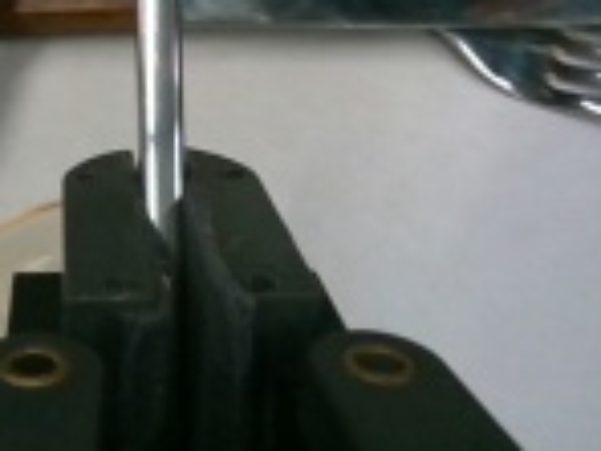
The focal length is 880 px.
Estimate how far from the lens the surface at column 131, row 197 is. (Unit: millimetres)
96 mm
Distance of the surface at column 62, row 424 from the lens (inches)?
2.5 in
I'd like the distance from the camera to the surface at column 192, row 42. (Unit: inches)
7.2 in
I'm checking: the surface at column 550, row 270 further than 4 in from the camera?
Yep
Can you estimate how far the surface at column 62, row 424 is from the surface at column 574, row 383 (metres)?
0.131 m
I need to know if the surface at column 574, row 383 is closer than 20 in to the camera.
Yep
